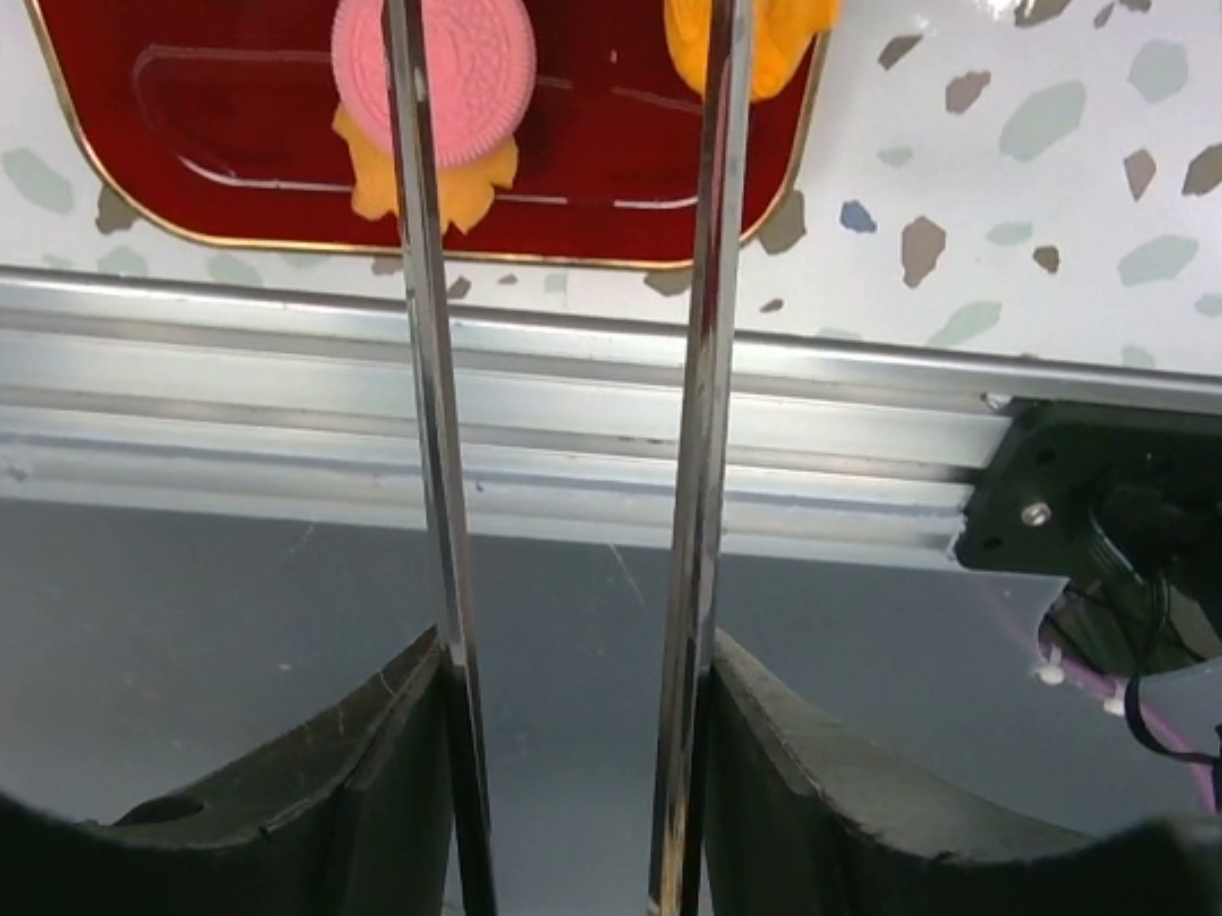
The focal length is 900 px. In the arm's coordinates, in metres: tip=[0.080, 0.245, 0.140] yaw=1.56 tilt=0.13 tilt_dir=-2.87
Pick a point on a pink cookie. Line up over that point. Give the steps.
Pink cookie: pixel (479, 28)
Going straight down, the gripper lands at: (598, 270)
Gap right in the image ≈ -0.025 m
Gap up in the image ≈ 0.067 m
Image right, in the arm's axes = (cos(yaw), sin(yaw)) = (cos(1.56), sin(1.56)) = (0.011, 1.000)
Image up, in the arm's axes = (-sin(yaw), cos(yaw)) = (-1.000, 0.011)
Move = gap right × image right + gap up × image up = -0.025 × (0.011, 1.000) + 0.067 × (-1.000, 0.011) = (-0.067, -0.024) m
Target = tip + move = (0.080, 0.245) + (-0.067, -0.024) = (0.013, 0.221) m
Length of the move = √((-0.067)² + (-0.024)²) = 0.071 m
Lined up before moving (within 0.02 m)? 0.071 ≥ 0.02, so no
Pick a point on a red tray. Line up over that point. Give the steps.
Red tray: pixel (196, 85)
Going straight down, the gripper lands at: (598, 270)
Gap right in the image ≈ -0.097 m
Gap up in the image ≈ 0.051 m
Image right, in the arm's axes = (cos(yaw), sin(yaw)) = (cos(1.56), sin(1.56)) = (0.011, 1.000)
Image up, in the arm's axes = (-sin(yaw), cos(yaw)) = (-1.000, 0.011)
Move = gap right × image right + gap up × image up = -0.097 × (0.011, 1.000) + 0.051 × (-1.000, 0.011) = (-0.052, -0.096) m
Target = tip + move = (0.080, 0.245) + (-0.052, -0.096) = (0.028, 0.149) m
Length of the move = √((-0.052)² + (-0.096)²) = 0.109 m
Lined up before moving (within 0.02 m)? 0.109 ≥ 0.02, so no
